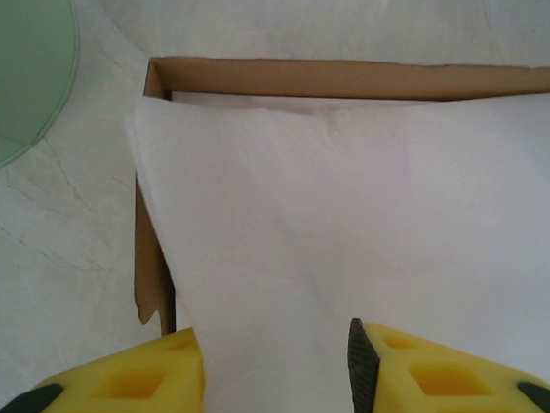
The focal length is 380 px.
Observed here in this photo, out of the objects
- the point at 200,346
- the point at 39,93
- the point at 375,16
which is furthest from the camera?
the point at 375,16

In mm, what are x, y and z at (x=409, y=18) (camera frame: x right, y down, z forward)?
(57, -80, 160)

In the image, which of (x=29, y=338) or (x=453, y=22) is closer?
(x=29, y=338)

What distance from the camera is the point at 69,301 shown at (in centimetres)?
13.5

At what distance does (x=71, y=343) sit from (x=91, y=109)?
0.271 feet

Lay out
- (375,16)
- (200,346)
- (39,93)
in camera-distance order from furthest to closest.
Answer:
1. (375,16)
2. (39,93)
3. (200,346)

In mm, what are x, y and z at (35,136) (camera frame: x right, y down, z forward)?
(-82, -24, 131)

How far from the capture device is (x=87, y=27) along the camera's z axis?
0.452 ft

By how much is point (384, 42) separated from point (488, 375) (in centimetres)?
13.5

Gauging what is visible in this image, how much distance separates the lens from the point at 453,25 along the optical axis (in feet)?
0.54

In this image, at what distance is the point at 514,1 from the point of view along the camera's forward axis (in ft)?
0.56

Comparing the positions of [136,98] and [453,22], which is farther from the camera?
[453,22]

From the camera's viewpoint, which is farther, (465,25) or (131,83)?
(465,25)

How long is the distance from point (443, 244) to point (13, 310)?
15.5 cm

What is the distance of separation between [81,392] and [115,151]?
0.311 feet

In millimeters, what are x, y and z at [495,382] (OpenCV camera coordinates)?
(37, 29, 63)

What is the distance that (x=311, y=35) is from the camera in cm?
15.2

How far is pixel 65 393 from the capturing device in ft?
0.20

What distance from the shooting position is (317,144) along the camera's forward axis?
129 millimetres

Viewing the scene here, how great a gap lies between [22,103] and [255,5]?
90 millimetres

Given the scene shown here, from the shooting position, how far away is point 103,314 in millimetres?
137

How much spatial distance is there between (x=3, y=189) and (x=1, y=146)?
1.9 centimetres

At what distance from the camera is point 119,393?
7.1 centimetres
